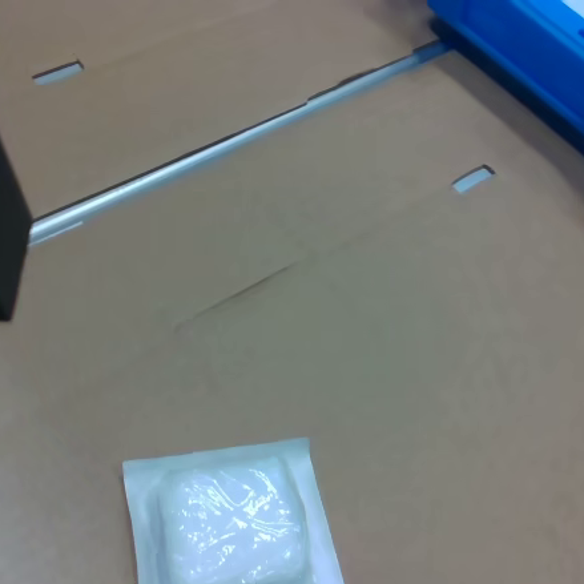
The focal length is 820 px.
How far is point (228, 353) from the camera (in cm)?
35.1
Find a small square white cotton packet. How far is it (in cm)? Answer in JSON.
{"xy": [232, 538], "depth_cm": 27.8}
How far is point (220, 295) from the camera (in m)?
0.367
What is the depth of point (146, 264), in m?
0.371
